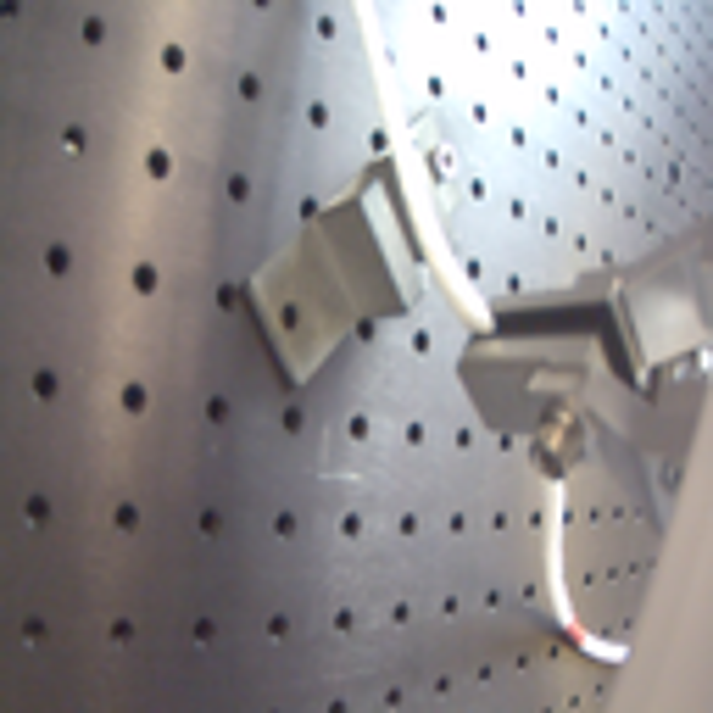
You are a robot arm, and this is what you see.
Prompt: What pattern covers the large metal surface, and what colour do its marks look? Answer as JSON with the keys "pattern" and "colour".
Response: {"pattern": "rows of round holes", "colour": "black"}

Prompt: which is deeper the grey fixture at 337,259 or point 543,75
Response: Point 543,75 is farther.

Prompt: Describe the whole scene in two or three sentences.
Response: A grey metal surface covered in rows of small dark holes fills most of the view. A bent grey metal piece sits on it near the middle, and to the right is a grey device with white cables. The image is blurry, and a bright patch of light reflects off the surface near the top.

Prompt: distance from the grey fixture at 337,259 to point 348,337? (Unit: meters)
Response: ~0.020 m

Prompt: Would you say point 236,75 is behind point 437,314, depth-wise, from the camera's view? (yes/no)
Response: No

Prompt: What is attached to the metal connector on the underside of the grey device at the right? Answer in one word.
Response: Cable

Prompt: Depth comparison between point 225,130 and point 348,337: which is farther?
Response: That's point 348,337.

